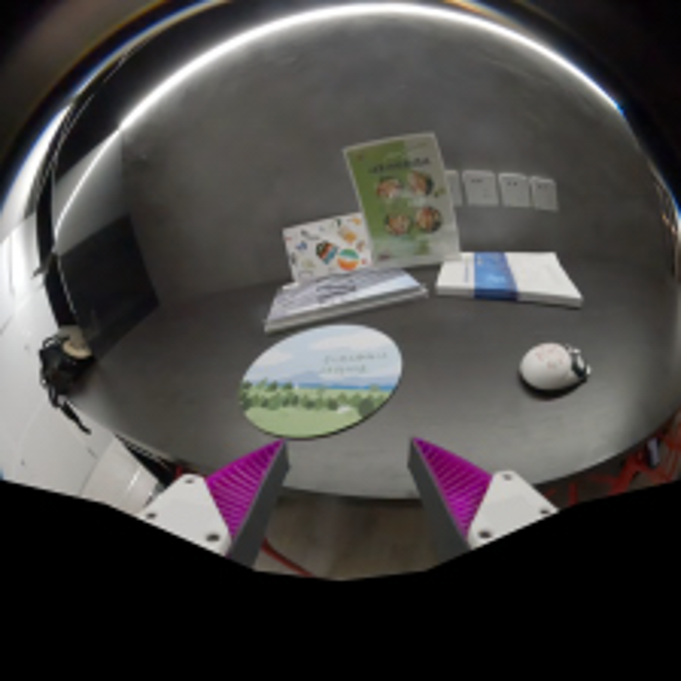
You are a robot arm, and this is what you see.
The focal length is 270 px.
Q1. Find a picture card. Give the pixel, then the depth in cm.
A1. (396, 183), 50.7 cm

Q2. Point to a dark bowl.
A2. No dark bowl in view, so I can't say.

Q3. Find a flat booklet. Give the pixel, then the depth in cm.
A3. (342, 299), 50.7 cm

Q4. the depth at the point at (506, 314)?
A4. 36.7 cm

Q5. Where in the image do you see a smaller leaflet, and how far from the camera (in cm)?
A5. (329, 247), 65.6 cm

